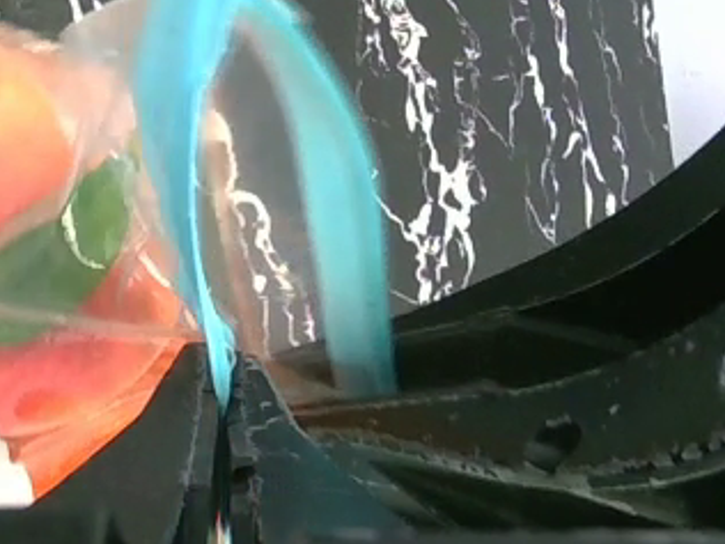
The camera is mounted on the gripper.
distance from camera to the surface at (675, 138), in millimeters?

668 mm

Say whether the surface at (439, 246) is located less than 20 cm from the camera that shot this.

nope

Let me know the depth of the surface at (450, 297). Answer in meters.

0.170 m

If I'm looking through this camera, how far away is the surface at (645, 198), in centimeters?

14.9 cm

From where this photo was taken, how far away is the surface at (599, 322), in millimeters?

151 mm

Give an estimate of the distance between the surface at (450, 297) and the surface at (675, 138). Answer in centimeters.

54.7 cm

